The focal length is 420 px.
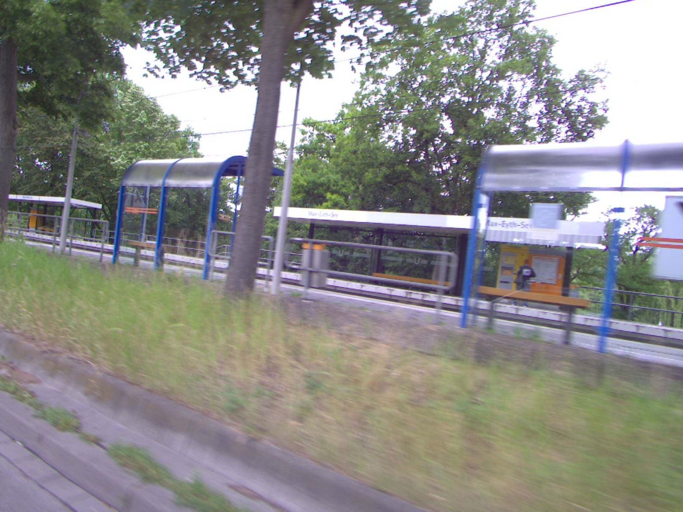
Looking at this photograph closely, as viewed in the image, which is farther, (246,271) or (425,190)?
(425,190)

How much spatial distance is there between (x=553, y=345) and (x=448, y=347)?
1.13 meters

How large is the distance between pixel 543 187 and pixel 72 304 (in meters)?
5.58

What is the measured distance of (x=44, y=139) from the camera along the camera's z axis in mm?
31748

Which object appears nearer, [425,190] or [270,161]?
[270,161]

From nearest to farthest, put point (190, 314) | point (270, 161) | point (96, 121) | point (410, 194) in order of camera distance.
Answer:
point (190, 314) → point (270, 161) → point (96, 121) → point (410, 194)

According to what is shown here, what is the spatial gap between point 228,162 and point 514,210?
2009cm

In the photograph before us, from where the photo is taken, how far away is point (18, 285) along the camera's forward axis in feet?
15.9

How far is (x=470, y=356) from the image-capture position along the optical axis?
498 centimetres

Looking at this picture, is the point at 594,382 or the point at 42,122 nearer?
the point at 594,382

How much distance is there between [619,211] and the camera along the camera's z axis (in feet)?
15.4

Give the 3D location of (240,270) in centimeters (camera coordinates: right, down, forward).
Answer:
(-130, 18, 539)

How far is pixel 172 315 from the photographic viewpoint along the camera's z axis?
4350mm

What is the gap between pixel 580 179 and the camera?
15.9ft

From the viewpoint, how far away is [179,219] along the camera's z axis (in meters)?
33.6

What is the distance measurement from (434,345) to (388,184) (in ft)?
58.9

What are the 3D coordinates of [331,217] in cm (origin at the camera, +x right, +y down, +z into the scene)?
(-40, -152, 1732)

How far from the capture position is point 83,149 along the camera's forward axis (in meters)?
32.9

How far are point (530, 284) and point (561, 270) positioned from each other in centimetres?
116

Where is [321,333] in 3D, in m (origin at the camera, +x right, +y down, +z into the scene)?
(-0.27, 0.98, 5.49)

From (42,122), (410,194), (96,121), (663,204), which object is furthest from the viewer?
(42,122)

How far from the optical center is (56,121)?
10983mm

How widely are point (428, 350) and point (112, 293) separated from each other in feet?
12.8
